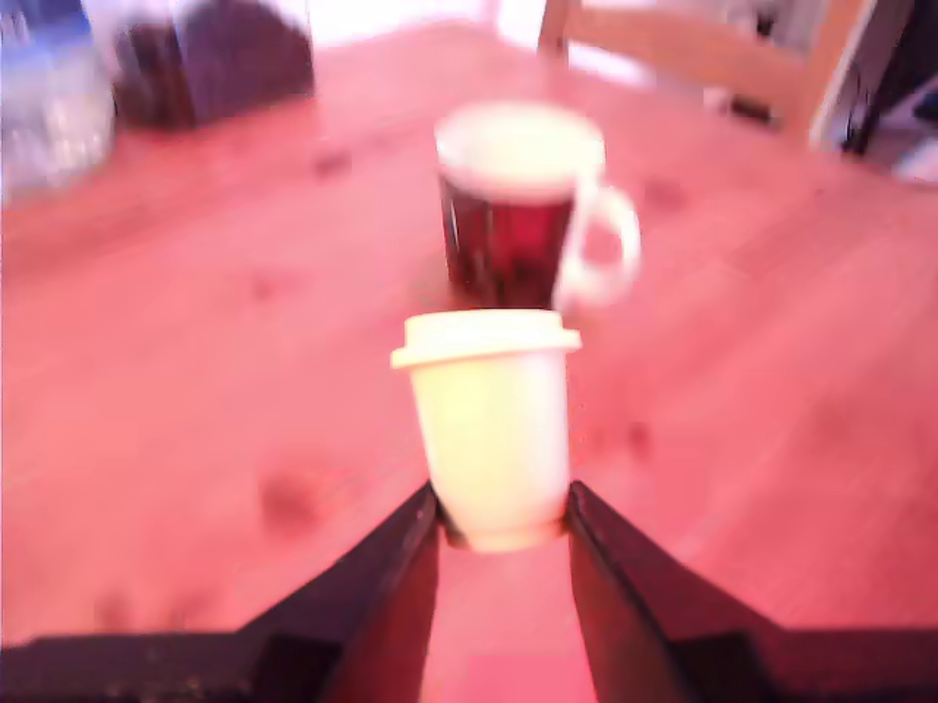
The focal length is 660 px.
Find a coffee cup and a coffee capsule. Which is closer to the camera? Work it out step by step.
Coffee cup: pixel (522, 205), depth ≈ 28.6 cm
Coffee capsule: pixel (491, 425), depth ≈ 10.9 cm
Depths: 10.9 < 28.6
Closer: coffee capsule
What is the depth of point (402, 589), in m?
0.10
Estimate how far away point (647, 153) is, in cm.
48.7
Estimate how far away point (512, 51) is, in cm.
64.2
